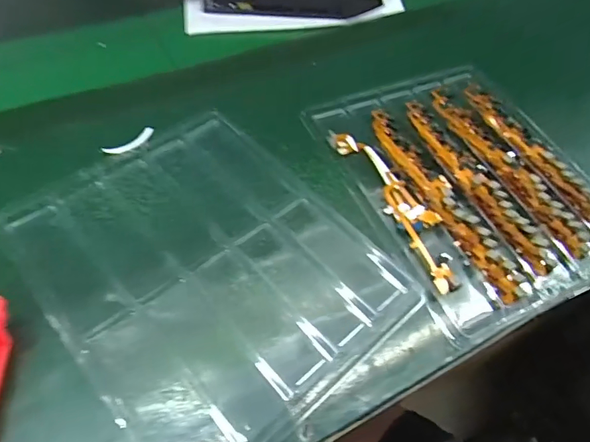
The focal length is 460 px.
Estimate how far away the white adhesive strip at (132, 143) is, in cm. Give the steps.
Edge pixels: (104, 153), (154, 129)
Physical size ≈ 5.1 cm
Size in pixels = √((154 - 104)² + (153 - 129)²) = 55 px
Depth = focal length · physical size / size in pixels = 460 · 5.1 / 55 = 42.7 cm
